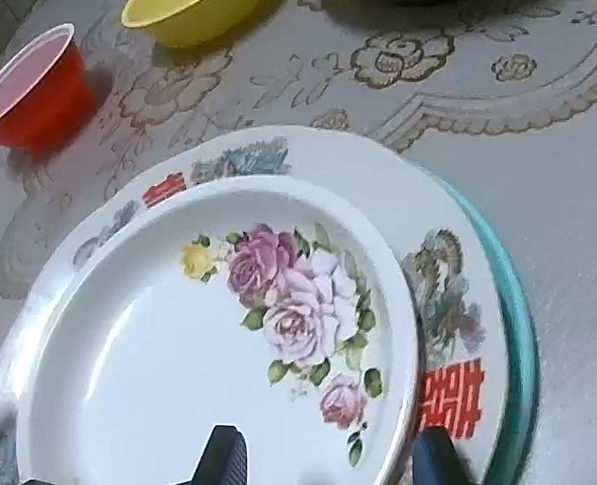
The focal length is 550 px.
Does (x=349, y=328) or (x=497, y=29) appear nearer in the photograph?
(x=349, y=328)

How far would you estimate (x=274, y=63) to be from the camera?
324 mm

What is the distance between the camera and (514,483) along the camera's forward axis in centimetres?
14.3

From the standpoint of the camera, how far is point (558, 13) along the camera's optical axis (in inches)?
9.89

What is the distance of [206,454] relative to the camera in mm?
105

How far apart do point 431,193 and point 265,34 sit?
0.23 meters

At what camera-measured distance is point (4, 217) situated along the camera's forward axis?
37.1cm

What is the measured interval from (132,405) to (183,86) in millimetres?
230

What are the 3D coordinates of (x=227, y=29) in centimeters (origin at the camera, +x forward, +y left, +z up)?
(37.0, 5.1, 15.2)

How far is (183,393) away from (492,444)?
4.50 inches

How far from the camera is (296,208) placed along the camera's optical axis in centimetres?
19.4

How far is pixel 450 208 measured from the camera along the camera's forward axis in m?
0.16

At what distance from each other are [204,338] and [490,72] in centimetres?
17.7

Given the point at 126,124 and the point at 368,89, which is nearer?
the point at 368,89

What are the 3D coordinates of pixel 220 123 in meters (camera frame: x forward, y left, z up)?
(0.309, 0.045, 0.069)

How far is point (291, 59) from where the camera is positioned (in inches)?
12.56

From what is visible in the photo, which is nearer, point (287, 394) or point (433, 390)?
point (433, 390)
